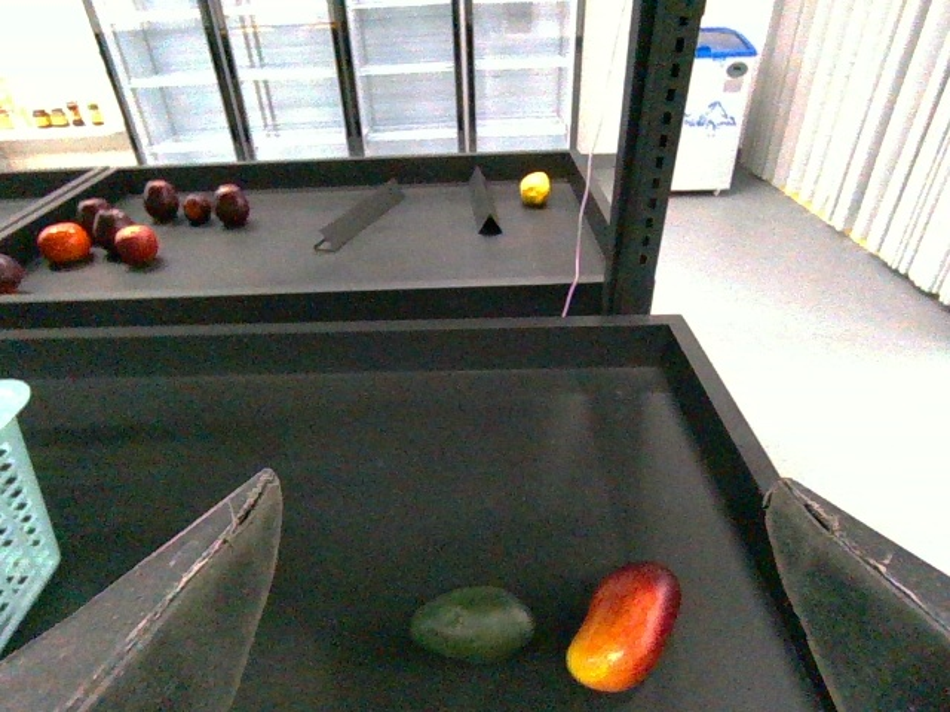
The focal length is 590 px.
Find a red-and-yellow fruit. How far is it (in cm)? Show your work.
Position in the image: (625, 625)
Edges: (588, 609), (664, 645)
Size in pixels = √((664 - 588)² + (645 - 609)²) = 84 px
True size ≈ 6.2 cm
Depth = focal length × true size / size in pixels = 590 × 6.2 / 84 = 43.5 cm
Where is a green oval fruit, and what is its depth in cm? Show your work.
Position in the image: (472, 625)
Edges: (410, 625), (535, 625)
Size in pixels = 535 - 410 = 125 px
True size ≈ 10.2 cm
Depth = focal length × true size / size in pixels = 590 × 10.2 / 125 = 48.1 cm
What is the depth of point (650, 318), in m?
0.82
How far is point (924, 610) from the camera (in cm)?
6.9
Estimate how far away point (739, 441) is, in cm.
61.5
